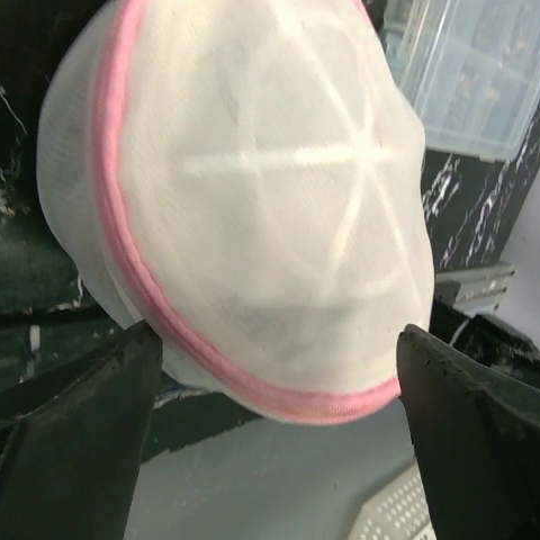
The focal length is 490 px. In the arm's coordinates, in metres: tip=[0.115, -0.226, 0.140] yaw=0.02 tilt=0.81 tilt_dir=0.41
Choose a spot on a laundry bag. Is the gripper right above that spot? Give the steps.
Laundry bag: at (232, 128)
Going straight down, the gripper lands at: (276, 332)
Error right in the image ≈ 0.008 m (measured in the arm's xy plane; from this camera angle, the point appears left of the landing spot)
Error up in the image ≈ 0.055 m
Image right, in the arm's axes = (cos(yaw), sin(yaw)) = (cos(0.02), sin(0.02)) = (1.000, 0.020)
Image up, in the arm's axes = (-sin(yaw), cos(yaw)) = (-0.020, 1.000)
Move = error right × image right + error up × image up = 0.008 × (1.000, 0.020) + 0.055 × (-0.020, 1.000) = (0.007, 0.055) m
New position = tip + move = (0.115, -0.226) + (0.007, 0.055) = (0.122, -0.171) m
Length of the move = √(0.007² + 0.055²) = 0.055 m
Lined up (within 0.02 m)? 0.055 ≥ 0.02, so no
